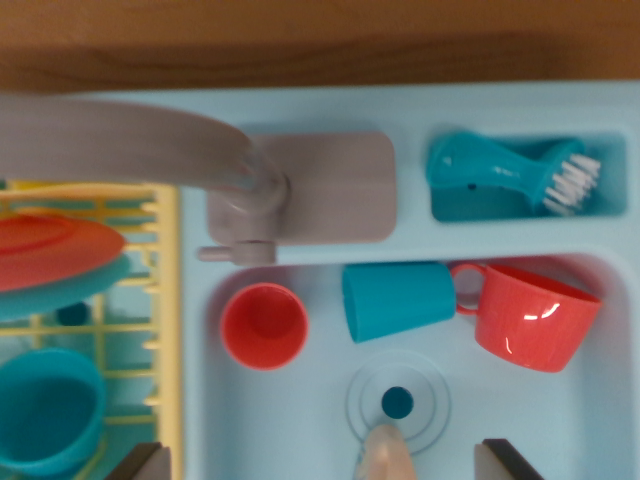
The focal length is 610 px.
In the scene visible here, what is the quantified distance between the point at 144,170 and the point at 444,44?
0.973ft

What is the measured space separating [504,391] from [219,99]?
0.725ft

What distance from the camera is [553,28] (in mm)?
386

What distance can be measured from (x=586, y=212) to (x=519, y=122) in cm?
5.8

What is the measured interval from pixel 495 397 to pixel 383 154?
16.5 centimetres

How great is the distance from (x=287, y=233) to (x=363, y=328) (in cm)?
7.6

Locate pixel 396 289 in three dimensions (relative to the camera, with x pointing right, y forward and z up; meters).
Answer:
(0.037, 0.312, -0.022)

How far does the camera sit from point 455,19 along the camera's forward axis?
384 mm

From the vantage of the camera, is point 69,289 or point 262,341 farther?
point 262,341

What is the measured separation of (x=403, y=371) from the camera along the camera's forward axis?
0.346 metres

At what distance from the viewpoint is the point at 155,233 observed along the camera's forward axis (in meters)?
0.292

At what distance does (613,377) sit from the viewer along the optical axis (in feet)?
1.000

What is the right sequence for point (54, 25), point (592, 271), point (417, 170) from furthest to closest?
point (54, 25)
point (592, 271)
point (417, 170)

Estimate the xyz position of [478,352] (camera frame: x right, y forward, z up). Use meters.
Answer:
(0.087, 0.346, -0.060)

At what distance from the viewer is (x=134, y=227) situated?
1.028ft

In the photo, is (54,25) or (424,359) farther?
(54,25)

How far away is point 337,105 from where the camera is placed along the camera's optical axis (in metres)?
0.284

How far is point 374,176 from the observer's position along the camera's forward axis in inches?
10.39

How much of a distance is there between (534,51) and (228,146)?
298mm

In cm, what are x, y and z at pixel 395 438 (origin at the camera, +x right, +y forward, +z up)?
(3.7, 31.5, -9.9)

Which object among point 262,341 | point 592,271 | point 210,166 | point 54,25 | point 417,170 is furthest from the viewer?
point 54,25

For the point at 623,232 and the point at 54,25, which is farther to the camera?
the point at 54,25

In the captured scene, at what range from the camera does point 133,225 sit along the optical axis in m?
0.315
